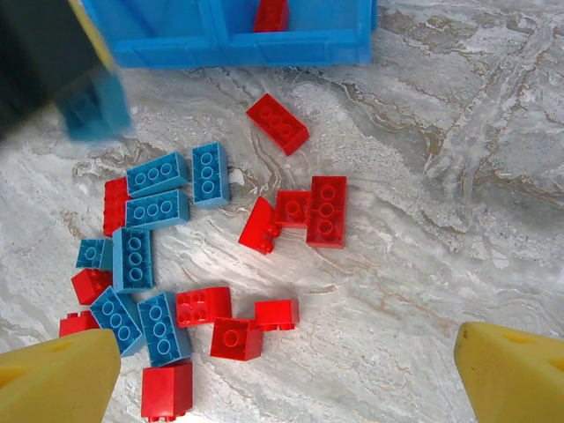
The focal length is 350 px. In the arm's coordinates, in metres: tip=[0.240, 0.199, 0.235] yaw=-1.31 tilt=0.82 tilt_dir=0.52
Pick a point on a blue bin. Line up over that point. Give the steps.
Blue bin: pixel (224, 26)
Spot straight below the gripper: (357, 335)
Offset right in the picture ≈ -0.096 m
Offset up in the picture ≈ 0.289 m
Picture right, in the arm's axes = (cos(yaw), sin(yaw)) = (cos(-1.31), sin(-1.31)) = (0.258, -0.966)
Picture up, in the arm's axes = (-sin(yaw), cos(yaw)) = (0.966, 0.258)
Move = offset right × picture right + offset up × picture up = -0.096 × (0.258, -0.966) + 0.289 × (0.966, 0.258) = (0.254, 0.167) m
New position = tip + move = (0.240, 0.199) + (0.254, 0.167) = (0.494, 0.366) m
Distance to move = √(0.254² + 0.167²) = 0.304 m
Lined up to begin with (within 0.02 m)? 0.304 ≥ 0.02, so no
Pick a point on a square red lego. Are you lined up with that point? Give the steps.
Square red lego: pixel (293, 203)
Spot straight below the gripper: (357, 335)
Offset right in the picture ≈ -0.046 m
Offset up in the picture ≈ 0.117 m
Picture right, in the arm's axes = (cos(yaw), sin(yaw)) = (cos(-1.31), sin(-1.31)) = (0.258, -0.966)
Picture up, in the arm's axes = (-sin(yaw), cos(yaw)) = (0.966, 0.258)
Move = offset right × picture right + offset up × picture up = -0.046 × (0.258, -0.966) + 0.117 × (0.966, 0.258) = (0.101, 0.075) m
New position = tip + move = (0.240, 0.199) + (0.101, 0.075) = (0.341, 0.274) m
Distance to move = √(0.101² + 0.075²) = 0.126 m
Lined up (within 0.02 m)? 0.126 ≥ 0.02, so no
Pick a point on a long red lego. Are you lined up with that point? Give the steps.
Long red lego: pixel (269, 115)
Spot straight below the gripper: (357, 335)
Offset right in the picture ≈ -0.068 m
Offset up in the picture ≈ 0.215 m
Picture right, in the arm's axes = (cos(yaw), sin(yaw)) = (cos(-1.31), sin(-1.31)) = (0.258, -0.966)
Picture up, in the arm's axes = (-sin(yaw), cos(yaw)) = (0.966, 0.258)
Move = offset right × picture right + offset up × picture up = -0.068 × (0.258, -0.966) + 0.215 × (0.966, 0.258) = (0.190, 0.121) m
New position = tip + move = (0.240, 0.199) + (0.190, 0.121) = (0.430, 0.320) m
Distance to move = √(0.190² + 0.121²) = 0.225 m
Lined up (within 0.02 m)? 0.225 ≥ 0.02, so no
